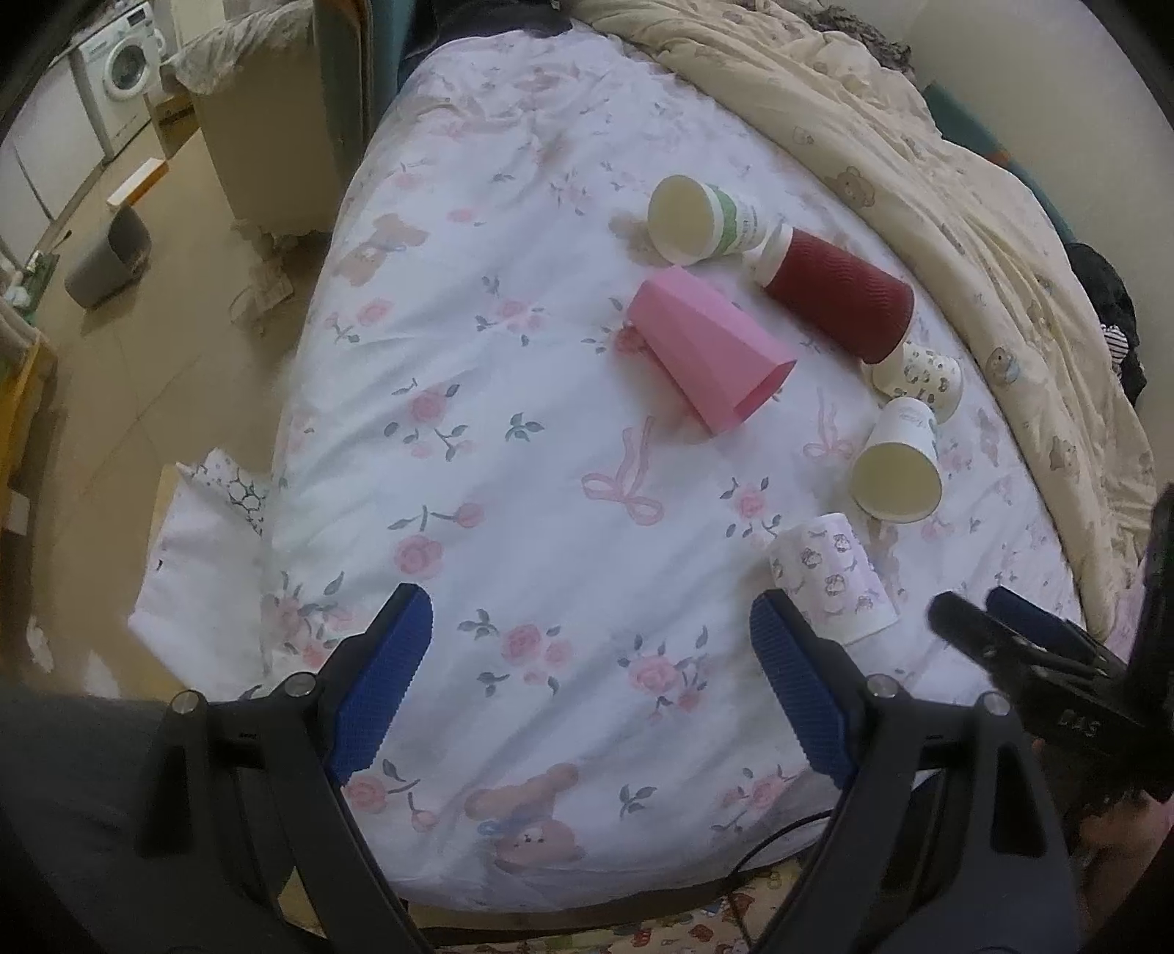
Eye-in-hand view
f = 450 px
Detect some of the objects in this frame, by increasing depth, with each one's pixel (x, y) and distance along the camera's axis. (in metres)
- white paper cup: [824, 568]; 0.208 m
- pink paper cup: [726, 365]; 0.233 m
- white paper cup: [896, 478]; 0.259 m
- white paper cup: [690, 221]; 0.293 m
- dark red paper cup: [867, 310]; 0.293 m
- white paper cup: [913, 369]; 0.302 m

